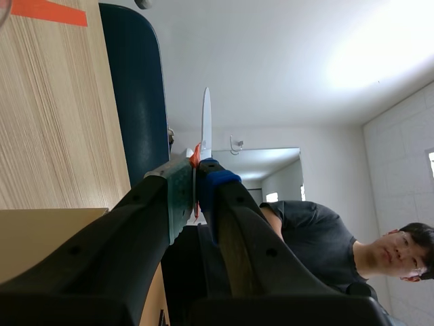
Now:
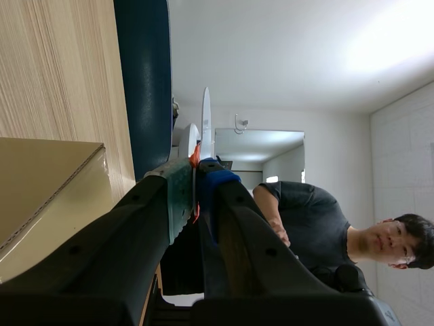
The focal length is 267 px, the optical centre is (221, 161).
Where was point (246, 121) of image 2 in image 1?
[241, 142]
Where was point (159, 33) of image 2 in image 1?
[151, 72]
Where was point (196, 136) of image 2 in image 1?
hidden
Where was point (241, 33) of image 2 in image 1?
[229, 59]
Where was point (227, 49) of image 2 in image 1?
[217, 75]
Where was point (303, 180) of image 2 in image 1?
[303, 196]
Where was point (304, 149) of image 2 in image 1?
[300, 164]
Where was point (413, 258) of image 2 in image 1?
[425, 269]
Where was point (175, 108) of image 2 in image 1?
[171, 134]
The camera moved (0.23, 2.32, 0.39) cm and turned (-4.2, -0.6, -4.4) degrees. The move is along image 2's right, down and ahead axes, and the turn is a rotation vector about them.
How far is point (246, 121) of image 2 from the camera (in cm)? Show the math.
Match in image 1: (241, 142)
Lens distortion: small
Corrected for the turn = (241, 142) rotated by (4.2, 0.6, 4.4) degrees = (246, 124)
Parallax in y = 124 − 121 = 3 px, too small to triangulate
Depth ≈ 257.9 cm
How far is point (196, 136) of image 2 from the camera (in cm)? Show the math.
Match in image 1: hidden, so can't triangulate
Depth ≈ 244.4 cm
